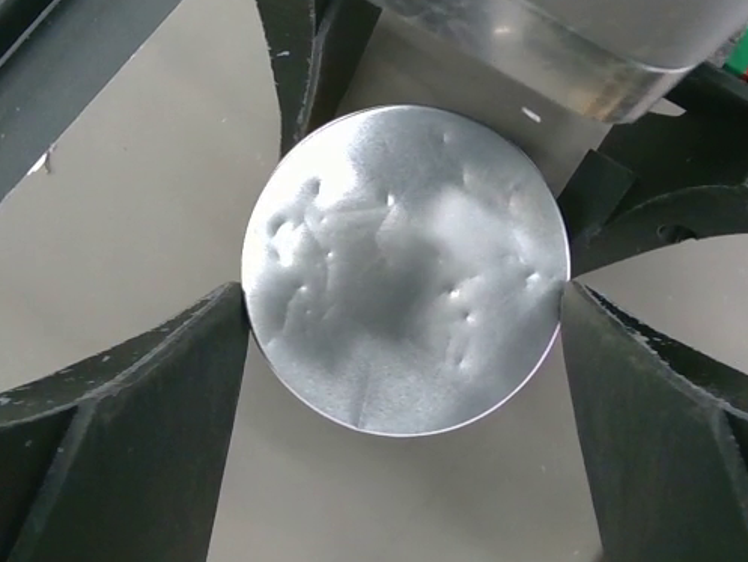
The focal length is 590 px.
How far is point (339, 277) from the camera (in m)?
0.140
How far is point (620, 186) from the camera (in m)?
0.152
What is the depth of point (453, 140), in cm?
14.3
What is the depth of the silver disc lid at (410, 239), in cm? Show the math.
Actual size ≈ 7.9 cm
Endpoints: (371, 433), (436, 111)
Apparent size = sqrt((436 - 371)^2 + (433 - 111)^2) = 328 px
Depth = focal length * actual size / apparent size = 590 * 7.9 / 328 = 14.2 cm
